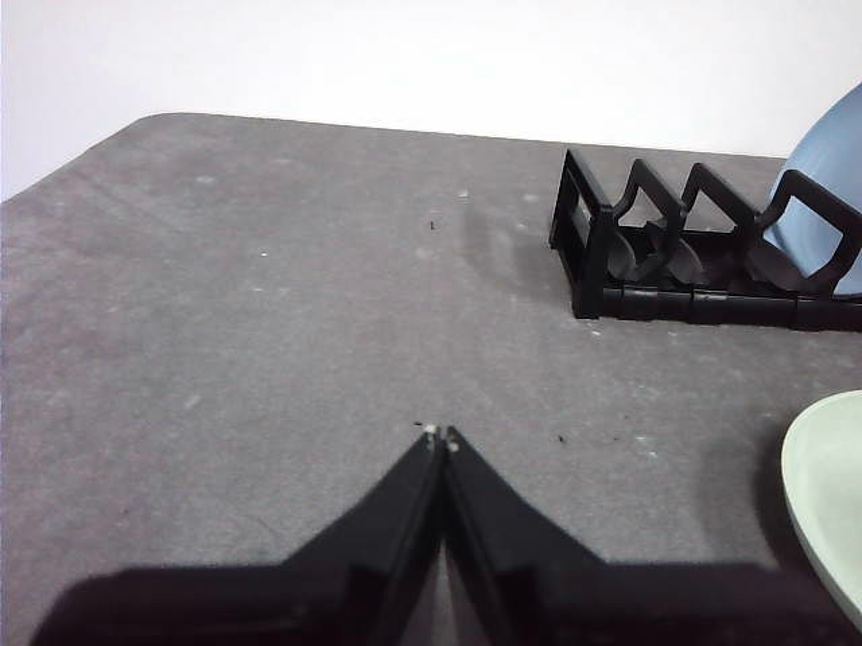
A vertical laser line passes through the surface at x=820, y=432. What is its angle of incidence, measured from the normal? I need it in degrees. ~39 degrees.
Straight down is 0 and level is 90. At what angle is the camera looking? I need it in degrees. ~57 degrees.
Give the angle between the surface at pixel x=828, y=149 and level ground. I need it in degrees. ~54 degrees.
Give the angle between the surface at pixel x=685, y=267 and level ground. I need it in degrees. ~24 degrees.
